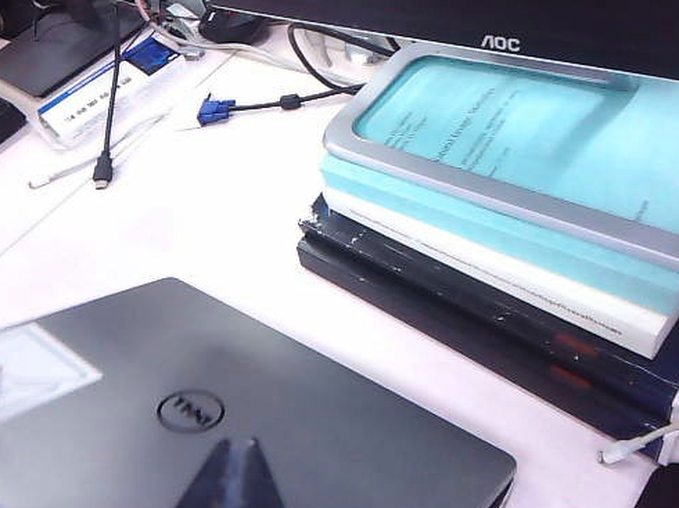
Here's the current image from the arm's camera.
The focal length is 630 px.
Give the straight-line distance between the teal book and the tool tip. Report lengths in centimeters. Roughly is fine. Reply in plain English.
Answer:
37 cm from the fingertips.
